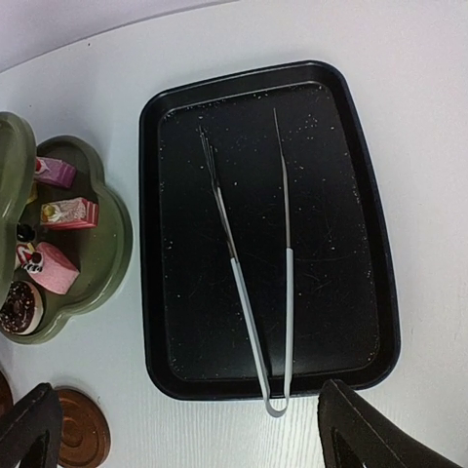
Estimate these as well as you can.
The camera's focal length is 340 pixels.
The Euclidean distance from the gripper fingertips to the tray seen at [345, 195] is eleven inches.
